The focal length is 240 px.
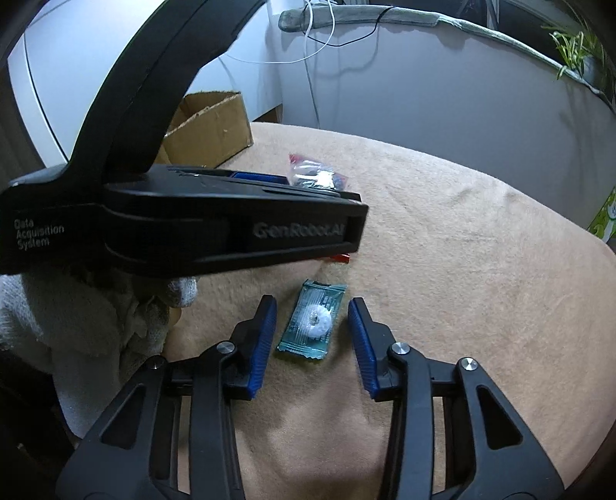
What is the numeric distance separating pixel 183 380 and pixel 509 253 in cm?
21.0

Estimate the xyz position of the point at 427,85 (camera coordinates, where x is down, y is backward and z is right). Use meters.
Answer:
(-0.378, -0.426, 0.283)

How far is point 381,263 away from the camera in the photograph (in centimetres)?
14.3

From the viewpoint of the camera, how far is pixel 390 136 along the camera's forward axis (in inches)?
23.14

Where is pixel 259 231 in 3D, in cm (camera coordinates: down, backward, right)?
(-0.3, -6.0, -1.3)

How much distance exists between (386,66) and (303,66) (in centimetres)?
24.2

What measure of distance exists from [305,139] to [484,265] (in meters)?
0.212

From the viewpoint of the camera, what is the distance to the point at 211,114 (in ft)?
0.601

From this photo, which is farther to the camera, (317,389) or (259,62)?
(259,62)

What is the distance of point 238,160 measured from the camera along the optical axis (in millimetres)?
229

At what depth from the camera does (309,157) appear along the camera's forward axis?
219 mm

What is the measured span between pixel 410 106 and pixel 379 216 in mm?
506

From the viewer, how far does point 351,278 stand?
0.455 ft

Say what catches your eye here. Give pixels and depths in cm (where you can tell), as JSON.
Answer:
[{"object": "white knit glove", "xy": [76, 309]}, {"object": "teal wrapped candy", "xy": [312, 320], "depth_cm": 12.0}]

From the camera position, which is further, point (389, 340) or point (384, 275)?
point (384, 275)

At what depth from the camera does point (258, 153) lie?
0.235m

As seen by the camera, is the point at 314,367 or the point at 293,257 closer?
the point at 293,257

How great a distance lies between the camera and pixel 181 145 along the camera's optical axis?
0.573 feet
